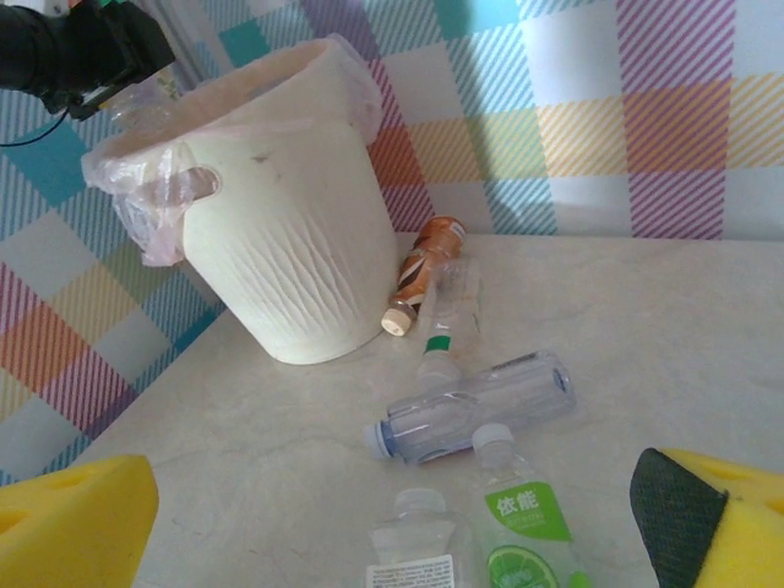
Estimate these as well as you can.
The vertical component of the white-labelled bottle @ (425,548)'s offset from the gripper axis, in the wrist image, is 221 mm down.
Along where the gripper points, the separation between its tips and the labelled bottle @ (523,535) is 134 mm.
The gripper's remaining advance to be level with the white-labelled bottle @ (425,548) is 145 mm.
